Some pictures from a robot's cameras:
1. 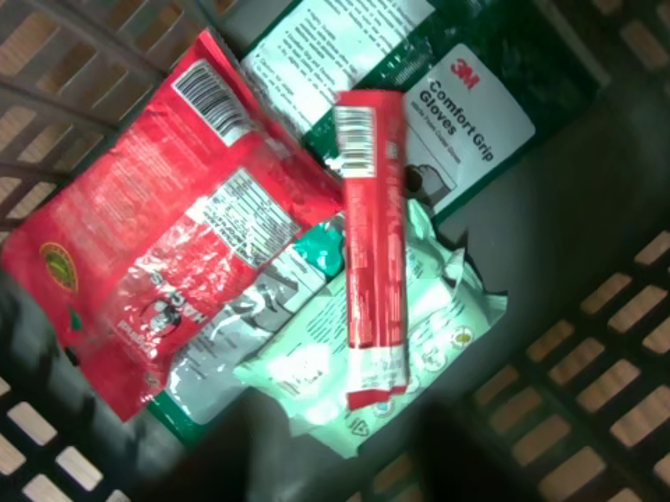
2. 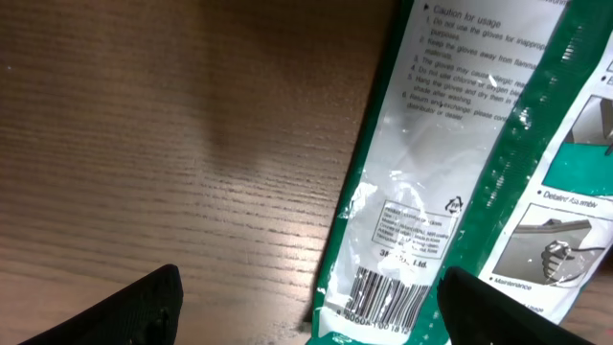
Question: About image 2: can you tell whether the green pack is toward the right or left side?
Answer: Right

